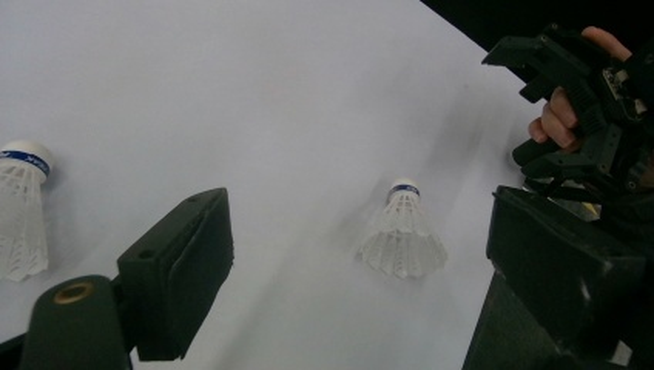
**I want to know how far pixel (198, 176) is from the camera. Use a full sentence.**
Along the camera's viewing axis, pixel (198, 176) is 25.2 cm out.

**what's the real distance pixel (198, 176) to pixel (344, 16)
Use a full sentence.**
The direct distance between pixel (198, 176) and pixel (344, 16) works out to 24.6 cm.

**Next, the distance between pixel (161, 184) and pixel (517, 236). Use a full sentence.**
distance from pixel (161, 184) to pixel (517, 236) is roughly 23.1 cm

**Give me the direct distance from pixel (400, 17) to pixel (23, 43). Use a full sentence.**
The estimated distance from pixel (23, 43) to pixel (400, 17) is 36.1 cm.

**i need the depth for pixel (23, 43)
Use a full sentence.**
The camera sees pixel (23, 43) at a depth of 24.7 cm.

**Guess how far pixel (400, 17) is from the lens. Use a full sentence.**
In camera coordinates, pixel (400, 17) has a depth of 39.9 cm.

